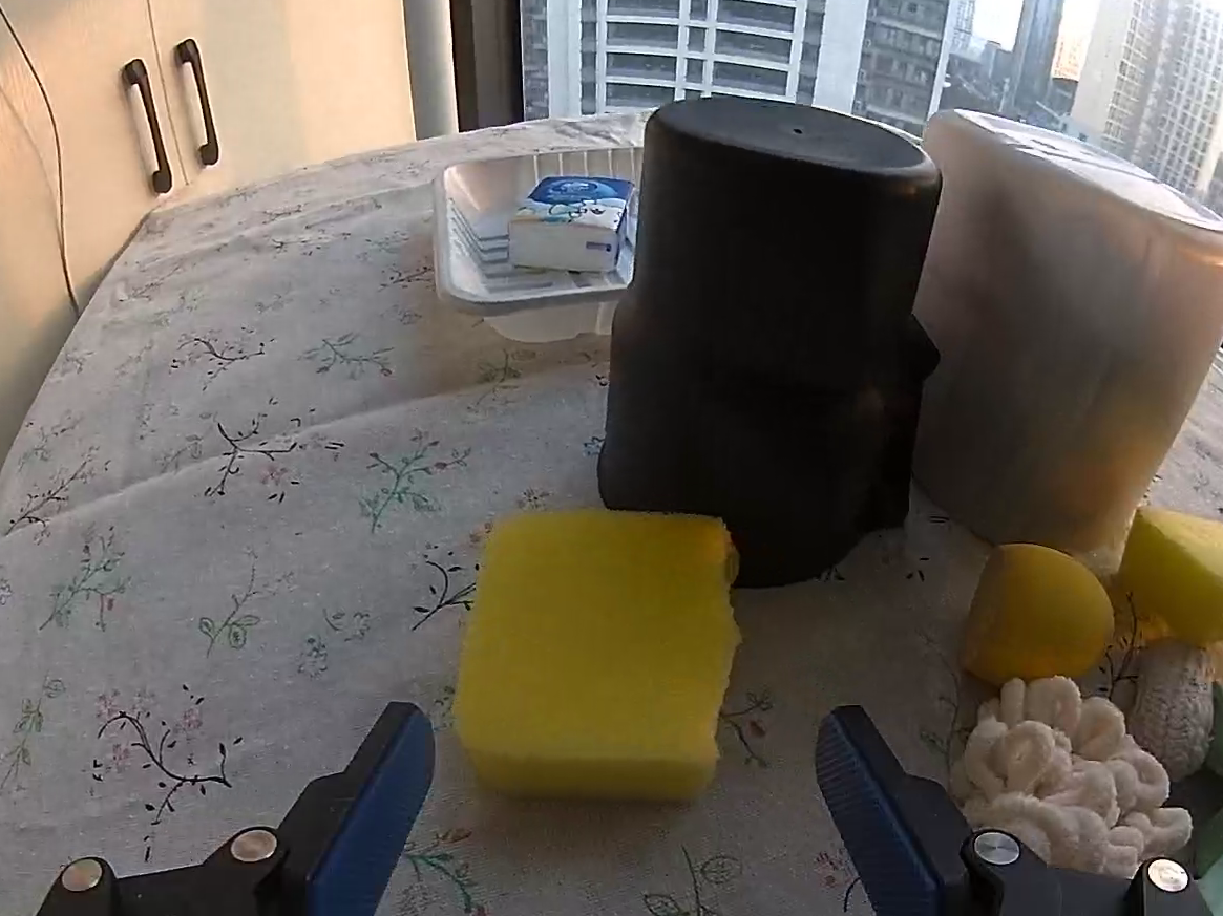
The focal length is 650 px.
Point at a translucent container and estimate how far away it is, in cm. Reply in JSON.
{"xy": [1078, 296], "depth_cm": 12.3}
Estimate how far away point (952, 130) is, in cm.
13.8
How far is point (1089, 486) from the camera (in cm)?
16.7
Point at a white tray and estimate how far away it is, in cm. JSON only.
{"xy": [530, 305], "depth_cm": 21.7}
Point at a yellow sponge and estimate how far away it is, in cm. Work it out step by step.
Position in the image: (601, 637)
Edges: (463, 646), (730, 663)
Span in pixels = √((730 - 463)² + (663 - 646)²) = 268 px
Physical span ≈ 5.8 cm
Distance from the camera = focal length · physical span / span in pixels = 650 · 5.8 / 268 = 14.1 cm
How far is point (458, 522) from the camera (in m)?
0.194
